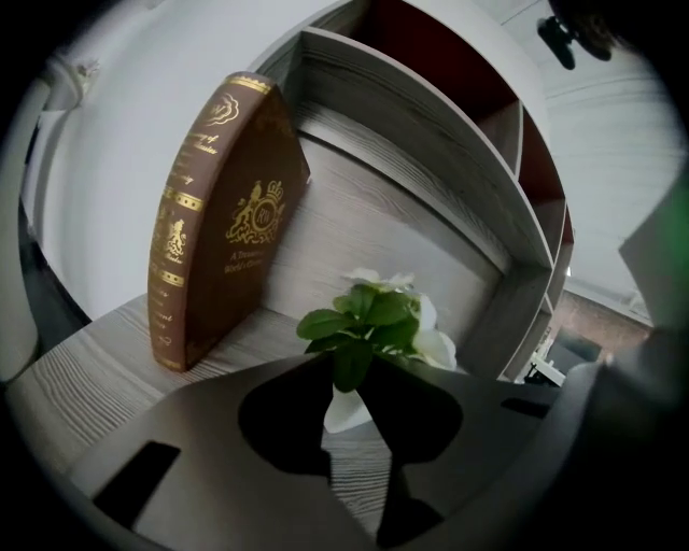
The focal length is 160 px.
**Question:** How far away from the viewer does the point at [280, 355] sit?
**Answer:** Its depth is about 174 mm.

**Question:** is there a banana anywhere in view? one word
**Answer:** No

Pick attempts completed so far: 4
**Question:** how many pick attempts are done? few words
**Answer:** 4 pick attempts

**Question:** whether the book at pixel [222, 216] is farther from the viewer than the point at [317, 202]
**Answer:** No

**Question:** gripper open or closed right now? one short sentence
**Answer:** The gripper is open.

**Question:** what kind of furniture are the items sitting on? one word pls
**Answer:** Shelf

